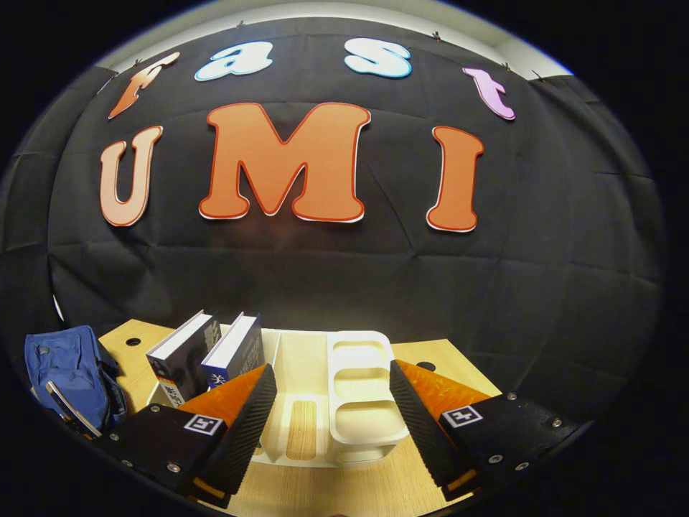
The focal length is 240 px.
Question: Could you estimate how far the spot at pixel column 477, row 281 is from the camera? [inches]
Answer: 21.2 in

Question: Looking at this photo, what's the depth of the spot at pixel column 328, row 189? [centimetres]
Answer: 41.8 cm

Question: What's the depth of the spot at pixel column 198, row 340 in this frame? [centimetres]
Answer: 23.5 cm

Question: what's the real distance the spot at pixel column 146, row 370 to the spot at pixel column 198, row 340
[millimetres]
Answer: 361 mm

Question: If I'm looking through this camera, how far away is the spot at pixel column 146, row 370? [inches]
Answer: 13.2 in

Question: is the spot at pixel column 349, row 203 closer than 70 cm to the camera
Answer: yep

